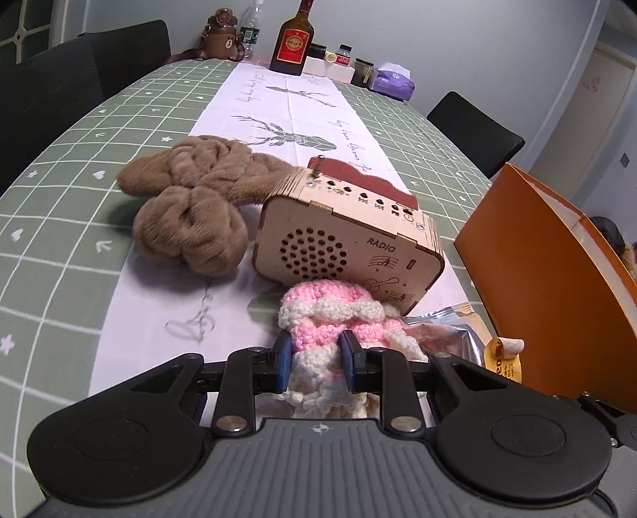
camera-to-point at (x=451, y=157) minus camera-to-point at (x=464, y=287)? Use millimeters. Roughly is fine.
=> 314 mm.
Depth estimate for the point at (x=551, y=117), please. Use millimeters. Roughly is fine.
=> 1030 mm.
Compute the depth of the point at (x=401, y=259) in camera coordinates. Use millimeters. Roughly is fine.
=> 170 mm.
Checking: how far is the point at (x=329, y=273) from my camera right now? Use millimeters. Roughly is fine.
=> 185 mm.
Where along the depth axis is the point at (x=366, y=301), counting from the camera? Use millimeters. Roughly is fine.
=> 175 mm.
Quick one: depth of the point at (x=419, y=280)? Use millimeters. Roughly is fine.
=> 178 mm.
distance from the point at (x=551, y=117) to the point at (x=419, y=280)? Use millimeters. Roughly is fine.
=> 1603 mm.
